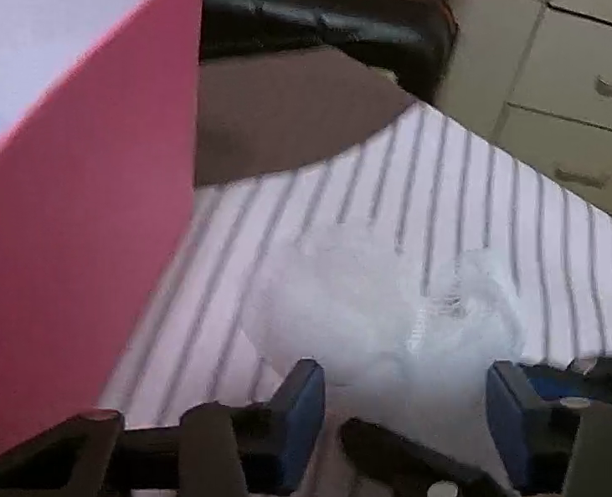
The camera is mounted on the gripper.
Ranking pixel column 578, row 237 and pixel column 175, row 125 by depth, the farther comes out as pixel column 578, row 237.
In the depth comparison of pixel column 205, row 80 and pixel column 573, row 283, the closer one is pixel column 573, row 283.
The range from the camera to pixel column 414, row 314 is 15.7 cm.
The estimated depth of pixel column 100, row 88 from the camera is 13.2 cm.
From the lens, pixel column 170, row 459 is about 9.3 cm away.
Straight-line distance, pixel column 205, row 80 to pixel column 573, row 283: 21.7 cm.
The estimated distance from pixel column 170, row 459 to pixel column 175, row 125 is 12.3 cm.
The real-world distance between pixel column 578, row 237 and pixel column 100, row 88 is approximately 21.9 cm.
